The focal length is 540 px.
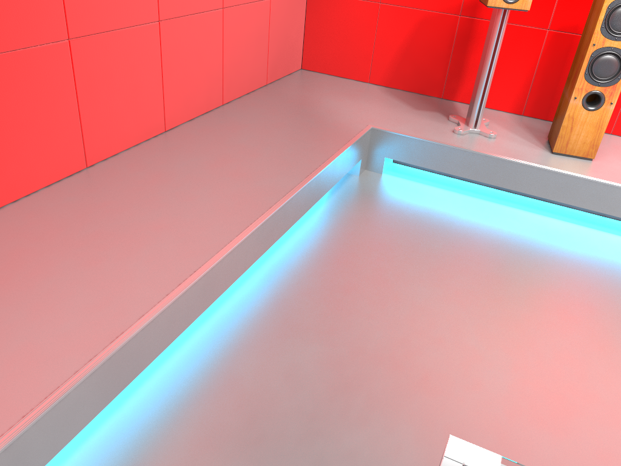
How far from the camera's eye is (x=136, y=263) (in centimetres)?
165

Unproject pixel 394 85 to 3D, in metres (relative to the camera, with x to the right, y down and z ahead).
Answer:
(0.55, -0.97, 3.53)

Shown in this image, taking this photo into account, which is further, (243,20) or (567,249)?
(243,20)

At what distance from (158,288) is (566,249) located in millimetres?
1834

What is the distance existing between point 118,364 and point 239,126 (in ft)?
5.28

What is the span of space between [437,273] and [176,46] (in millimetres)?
1544

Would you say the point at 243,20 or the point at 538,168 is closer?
the point at 538,168

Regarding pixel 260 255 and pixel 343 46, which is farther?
pixel 343 46

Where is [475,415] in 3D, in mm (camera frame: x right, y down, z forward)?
(485, 537, 1578)

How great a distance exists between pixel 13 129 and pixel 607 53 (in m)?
2.51

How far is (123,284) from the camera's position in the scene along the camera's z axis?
5.12ft

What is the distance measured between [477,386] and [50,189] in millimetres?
1651

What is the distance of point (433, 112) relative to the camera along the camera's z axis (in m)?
3.18

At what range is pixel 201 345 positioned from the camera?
5.66 ft

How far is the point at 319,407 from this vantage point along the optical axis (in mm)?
1555

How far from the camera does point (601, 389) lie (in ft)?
5.62

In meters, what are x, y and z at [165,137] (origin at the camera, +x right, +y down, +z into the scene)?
(-0.68, -0.45, 2.51)

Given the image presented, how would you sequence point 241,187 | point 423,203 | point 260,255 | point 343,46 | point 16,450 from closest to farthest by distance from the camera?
point 16,450 → point 260,255 → point 241,187 → point 423,203 → point 343,46

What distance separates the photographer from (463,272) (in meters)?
2.22

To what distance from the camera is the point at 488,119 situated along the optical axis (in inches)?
125

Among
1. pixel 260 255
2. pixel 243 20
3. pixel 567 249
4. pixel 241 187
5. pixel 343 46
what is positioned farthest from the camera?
pixel 343 46

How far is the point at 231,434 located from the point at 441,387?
2.15ft

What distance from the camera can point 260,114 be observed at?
289cm
